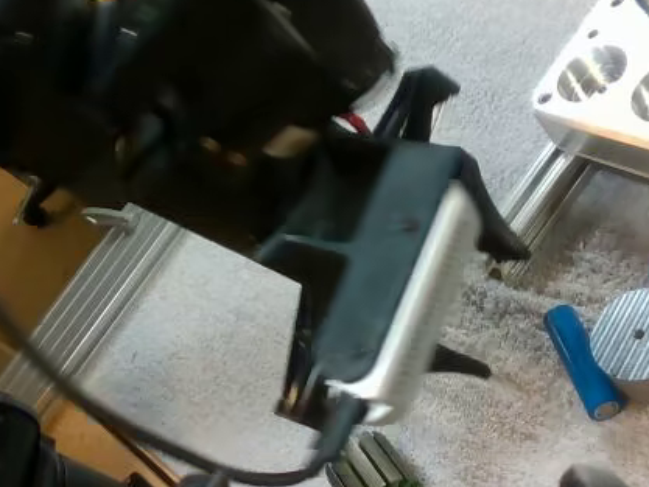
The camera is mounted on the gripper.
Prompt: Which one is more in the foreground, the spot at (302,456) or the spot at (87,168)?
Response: the spot at (87,168)

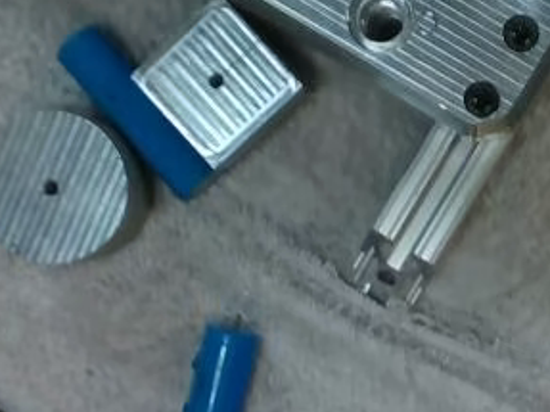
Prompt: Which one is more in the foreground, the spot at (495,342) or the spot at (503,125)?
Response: the spot at (503,125)

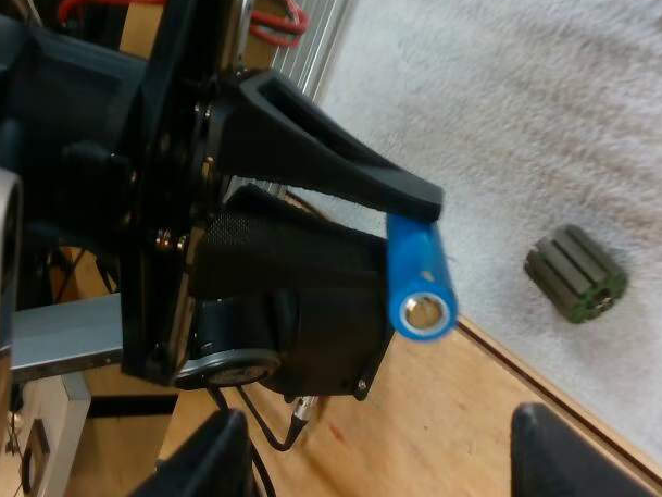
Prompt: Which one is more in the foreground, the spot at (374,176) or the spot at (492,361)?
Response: the spot at (374,176)

